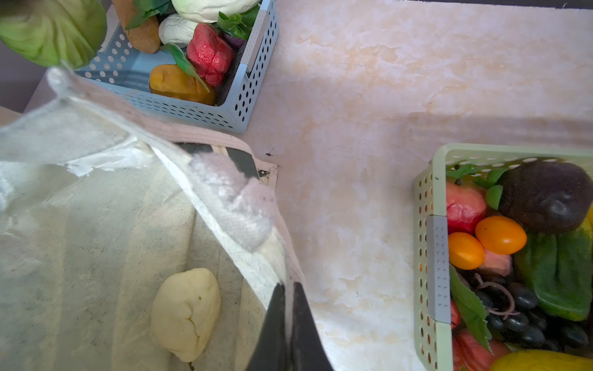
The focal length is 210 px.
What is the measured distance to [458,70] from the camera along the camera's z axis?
11.74 inches

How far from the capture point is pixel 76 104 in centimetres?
6.7

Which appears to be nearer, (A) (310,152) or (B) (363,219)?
(B) (363,219)

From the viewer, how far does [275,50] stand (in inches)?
14.08

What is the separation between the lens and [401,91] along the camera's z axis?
304 mm

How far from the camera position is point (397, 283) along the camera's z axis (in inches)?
9.71

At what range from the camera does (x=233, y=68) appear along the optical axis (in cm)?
31.2

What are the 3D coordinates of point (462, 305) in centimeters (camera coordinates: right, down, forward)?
(16.0, 11.0, 19.0)

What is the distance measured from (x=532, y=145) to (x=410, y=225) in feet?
0.589

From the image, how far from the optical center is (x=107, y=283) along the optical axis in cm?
20.6

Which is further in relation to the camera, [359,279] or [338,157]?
[338,157]

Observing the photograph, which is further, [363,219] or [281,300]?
[363,219]

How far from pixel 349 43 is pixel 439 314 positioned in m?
0.351

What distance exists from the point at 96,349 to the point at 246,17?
398 millimetres

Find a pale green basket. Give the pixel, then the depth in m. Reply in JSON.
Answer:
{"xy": [423, 192], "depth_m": 0.235}

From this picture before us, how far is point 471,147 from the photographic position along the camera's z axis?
0.193 m

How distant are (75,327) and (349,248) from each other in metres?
0.282

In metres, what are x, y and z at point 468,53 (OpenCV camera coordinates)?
(0.263, -0.169, 0.302)
